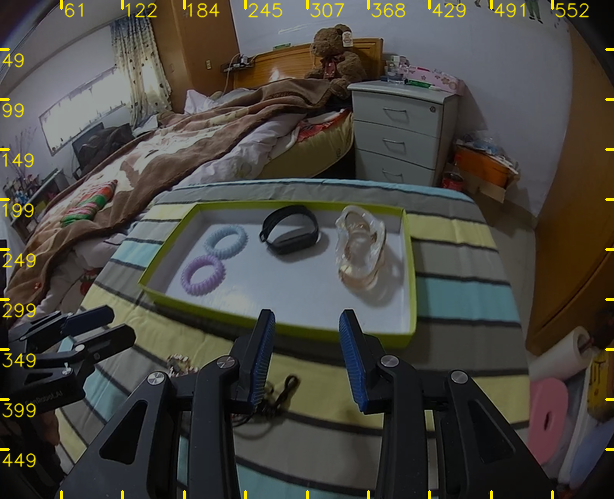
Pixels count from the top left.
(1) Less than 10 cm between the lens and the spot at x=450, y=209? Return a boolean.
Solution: False
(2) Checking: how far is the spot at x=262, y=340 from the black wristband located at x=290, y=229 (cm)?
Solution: roughly 21.1 cm
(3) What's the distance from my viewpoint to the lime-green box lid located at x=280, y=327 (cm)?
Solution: About 17.9 cm.
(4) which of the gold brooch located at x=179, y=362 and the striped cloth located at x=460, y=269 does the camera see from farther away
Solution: I think the striped cloth.
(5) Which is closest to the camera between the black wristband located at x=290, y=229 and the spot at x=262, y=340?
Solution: It's the spot at x=262, y=340.
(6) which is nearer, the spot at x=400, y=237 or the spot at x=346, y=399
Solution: The spot at x=346, y=399, by the look of it.
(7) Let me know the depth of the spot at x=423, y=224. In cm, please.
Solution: Approximately 27.1 cm.
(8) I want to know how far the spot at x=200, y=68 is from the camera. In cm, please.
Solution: I'd say 140.6 cm.
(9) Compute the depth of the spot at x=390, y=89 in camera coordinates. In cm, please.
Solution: Estimated at 68.5 cm.
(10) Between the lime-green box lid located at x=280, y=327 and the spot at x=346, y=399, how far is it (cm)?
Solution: I'd say 7.7 cm.
